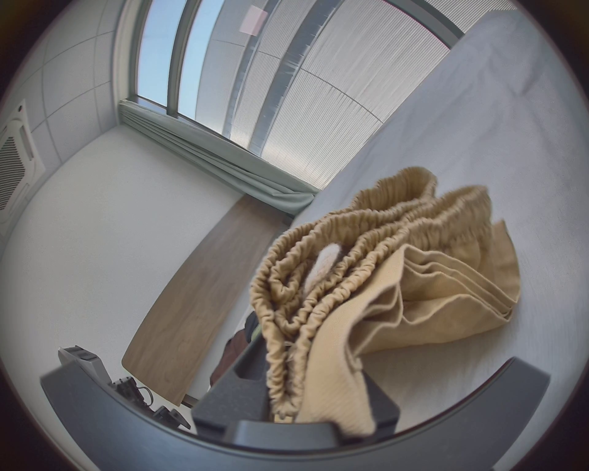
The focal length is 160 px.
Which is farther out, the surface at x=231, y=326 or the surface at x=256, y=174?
surface at x=256, y=174
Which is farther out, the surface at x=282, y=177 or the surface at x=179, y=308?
surface at x=282, y=177
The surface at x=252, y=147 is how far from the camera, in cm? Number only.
109.7
